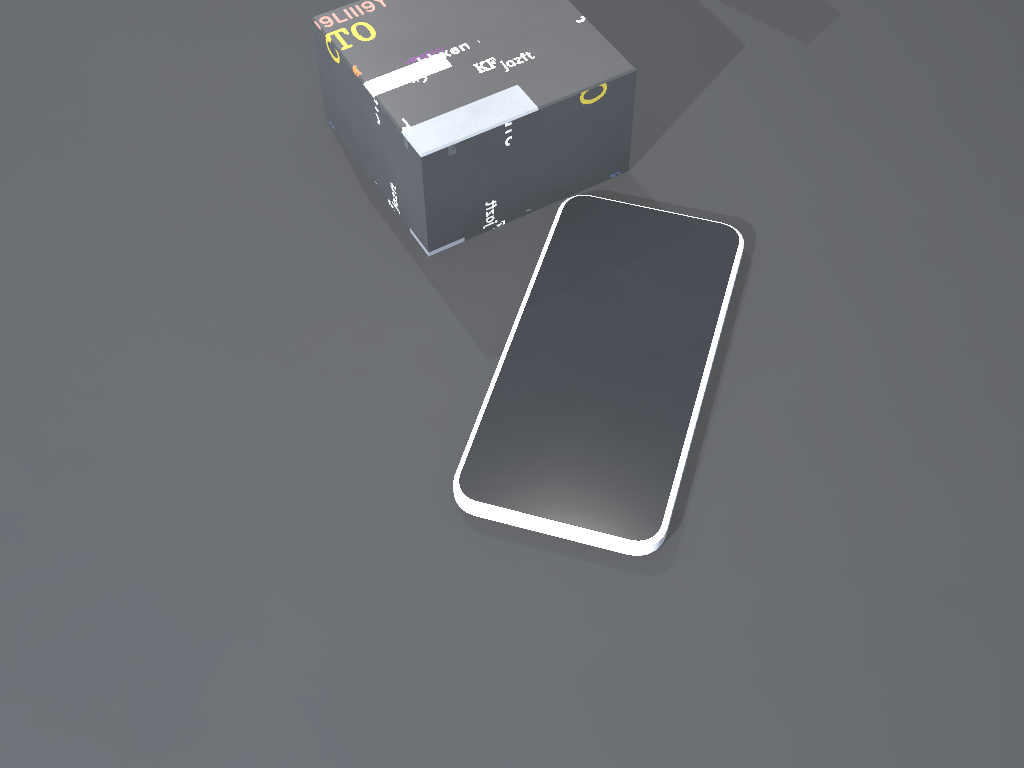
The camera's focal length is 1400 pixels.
Order the spot at pixel column 639, row 274 and the spot at pixel column 640, row 610 by distance to the camera: which is closest?
A. the spot at pixel column 639, row 274
B. the spot at pixel column 640, row 610

B.

distance from camera to the box located at column 474, row 107?
A. 114.4 cm
B. 53.5 cm
C. 78.2 cm

B.

From where this photo was taken, how far away is the phone located at column 603, row 376?
A. 187.3 cm
B. 121.8 cm
C. 51.5 cm
D. 79.2 cm

C.

Estimate how far from the lens the spot at pixel column 144, row 577 is.
A. 47.5 cm
B. 24.2 cm

A.

Say how far the phone located at column 603, row 376 is from the spot at pixel column 639, row 274.
A. 23.4 cm
B. 5.3 cm
C. 11.1 cm
D. 2.5 cm

B.

Is the spot at pixel column 937, row 363 nearer to the point the photo was taken from than the spot at pixel column 386, row 683?
A. No
B. Yes

A.

How far is it from the box located at column 474, row 107 over to the spot at pixel column 144, row 577?
A. 21.3 cm
B. 10.0 cm
C. 45.1 cm
D. 4.7 cm

A.

Could you estimate how far the spot at pixel column 25, row 420 is from the camera?
A. 32.0 cm
B. 51.5 cm

B.

